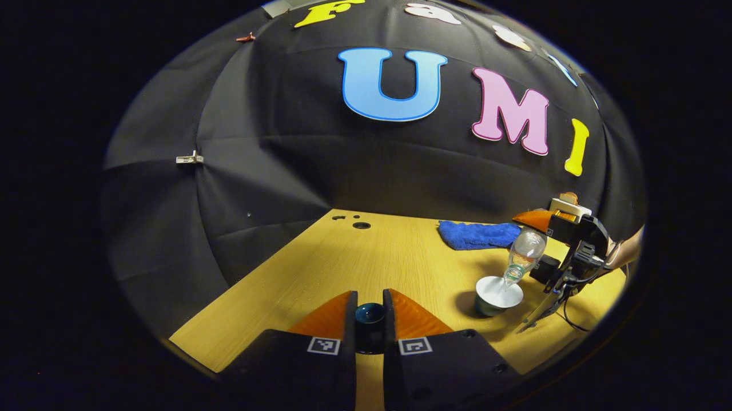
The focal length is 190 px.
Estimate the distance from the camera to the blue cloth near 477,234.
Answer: It's about 0.438 metres away.
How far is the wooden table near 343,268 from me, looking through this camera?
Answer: I'd estimate 0.326 metres.
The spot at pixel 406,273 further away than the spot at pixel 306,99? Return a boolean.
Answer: False
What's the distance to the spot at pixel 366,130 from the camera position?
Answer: 0.493 metres from the camera.
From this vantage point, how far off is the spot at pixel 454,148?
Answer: 0.479 metres.
